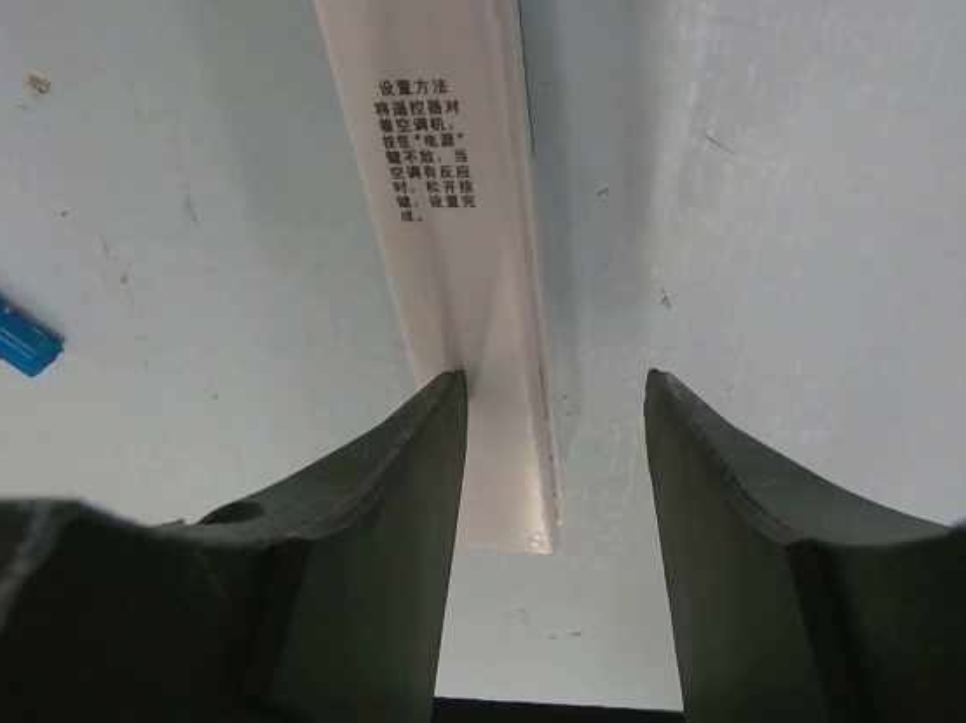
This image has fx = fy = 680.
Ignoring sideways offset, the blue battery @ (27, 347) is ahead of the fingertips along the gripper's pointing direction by 2 centimetres.
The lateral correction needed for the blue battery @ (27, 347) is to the left.
